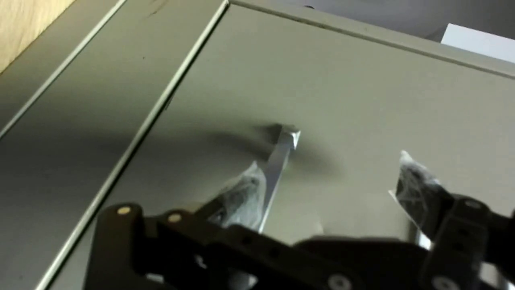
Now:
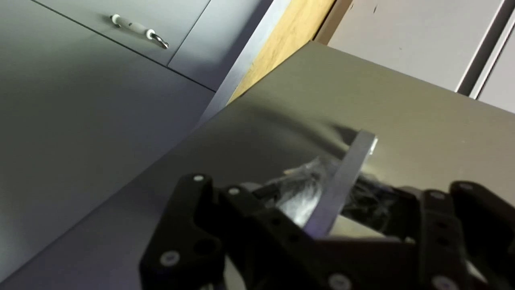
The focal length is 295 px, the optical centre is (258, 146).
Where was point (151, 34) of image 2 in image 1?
out of view
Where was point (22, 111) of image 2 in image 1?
out of view
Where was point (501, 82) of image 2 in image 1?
out of view
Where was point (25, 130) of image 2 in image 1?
out of view
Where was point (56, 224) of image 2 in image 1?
out of view
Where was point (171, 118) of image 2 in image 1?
out of view
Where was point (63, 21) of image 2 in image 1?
out of view
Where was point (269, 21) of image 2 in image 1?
out of view
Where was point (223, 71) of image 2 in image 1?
out of view
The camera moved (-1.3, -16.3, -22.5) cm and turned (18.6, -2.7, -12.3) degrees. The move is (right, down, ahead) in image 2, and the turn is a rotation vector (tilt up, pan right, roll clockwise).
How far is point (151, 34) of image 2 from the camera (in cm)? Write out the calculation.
In image 1: out of view, so can't triangulate
Estimated depth ≈ 51.7 cm
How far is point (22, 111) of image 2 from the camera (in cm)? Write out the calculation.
In image 1: out of view, so can't triangulate
Estimated depth ≈ 55.8 cm
